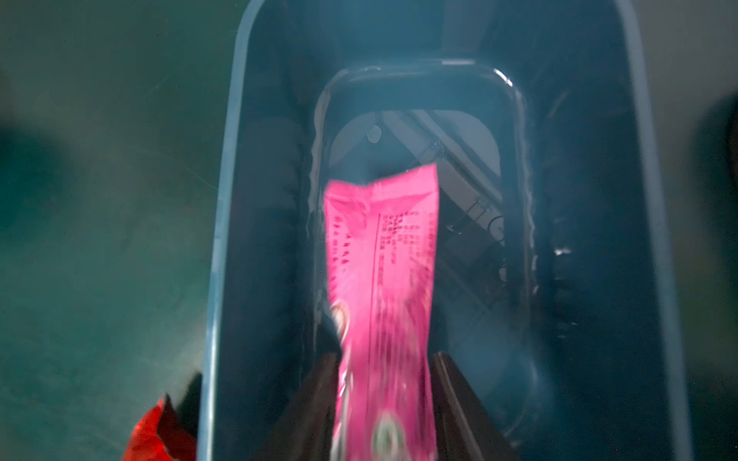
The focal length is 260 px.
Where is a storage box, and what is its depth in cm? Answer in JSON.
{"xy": [223, 200], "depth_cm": 10.1}
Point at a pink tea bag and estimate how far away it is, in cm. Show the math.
Position in the image: (379, 260)
Edge pixels: (331, 313), (429, 313)
Apparent span = 429 − 331 = 98 px
Real span ≈ 4.4 cm
Distance from the camera = focal length × real span / apparent span = 260 × 4.4 / 98 = 11.7 cm
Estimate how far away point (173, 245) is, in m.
0.180
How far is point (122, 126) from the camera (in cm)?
19.6
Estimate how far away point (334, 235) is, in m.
0.128
